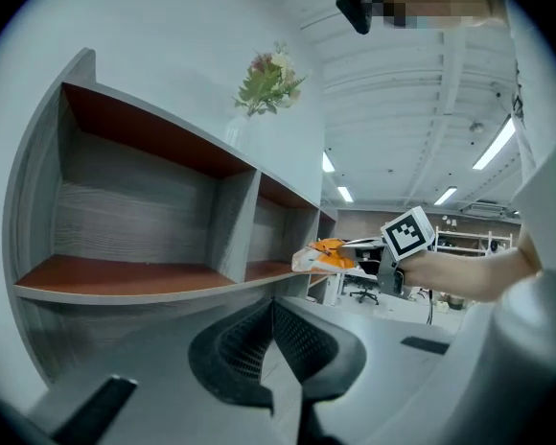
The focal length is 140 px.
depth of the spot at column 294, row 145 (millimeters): 608
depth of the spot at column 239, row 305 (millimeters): 404
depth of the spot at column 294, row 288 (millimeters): 503
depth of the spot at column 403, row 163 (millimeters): 2362
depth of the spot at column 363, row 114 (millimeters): 1631
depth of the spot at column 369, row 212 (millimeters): 4752
